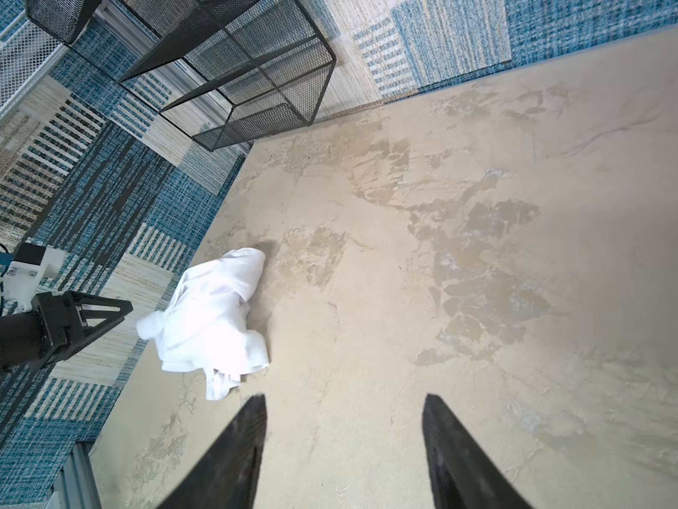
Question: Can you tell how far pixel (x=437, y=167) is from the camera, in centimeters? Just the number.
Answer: 34.7

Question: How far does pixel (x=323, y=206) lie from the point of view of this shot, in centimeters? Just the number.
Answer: 44.8

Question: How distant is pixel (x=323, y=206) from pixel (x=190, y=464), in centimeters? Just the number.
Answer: 37.6

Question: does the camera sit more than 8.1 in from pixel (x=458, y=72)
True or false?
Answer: true

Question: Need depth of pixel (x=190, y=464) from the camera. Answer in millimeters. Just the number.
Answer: 382

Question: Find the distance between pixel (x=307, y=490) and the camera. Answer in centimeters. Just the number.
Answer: 27.5

